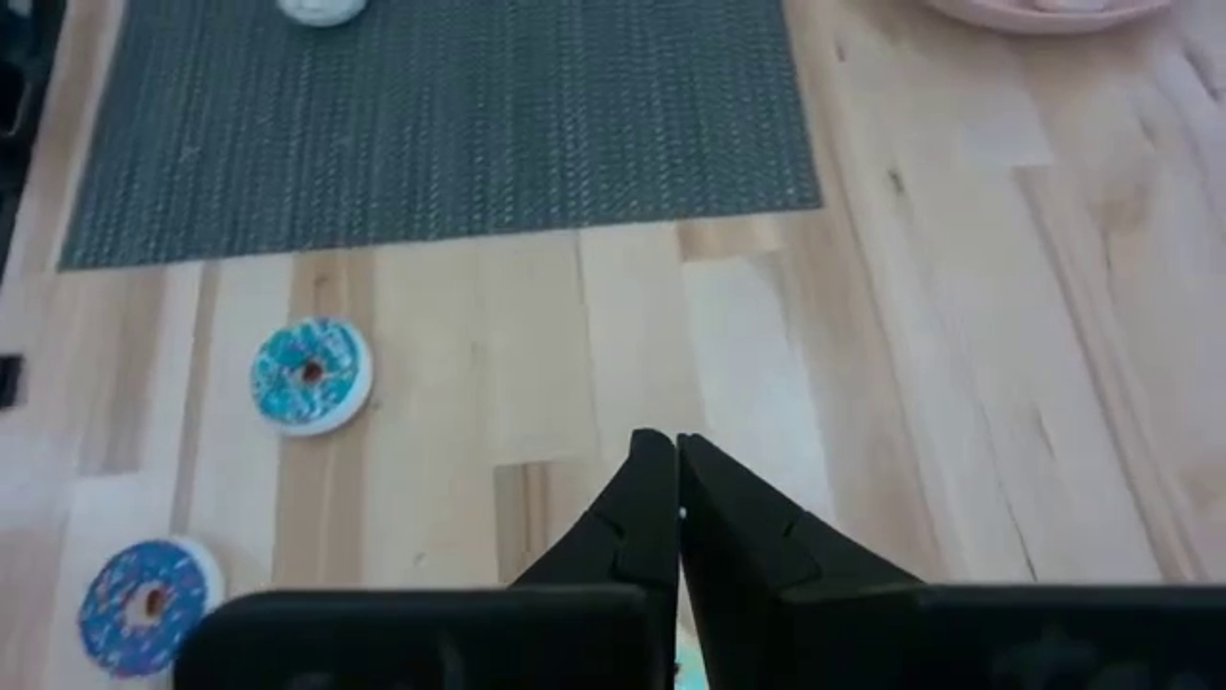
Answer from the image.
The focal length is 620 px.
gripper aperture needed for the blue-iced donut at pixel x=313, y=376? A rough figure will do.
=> 5 cm
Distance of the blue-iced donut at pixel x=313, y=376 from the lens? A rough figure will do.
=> 25 cm
